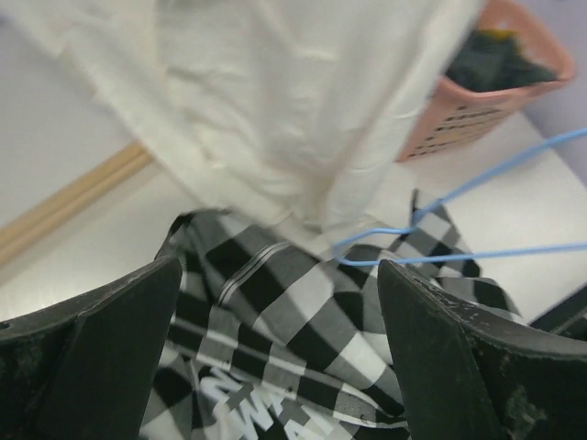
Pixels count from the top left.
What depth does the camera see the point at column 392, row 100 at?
9.4 in.
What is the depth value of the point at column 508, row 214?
23.6 in.
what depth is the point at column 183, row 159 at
16.7 in.
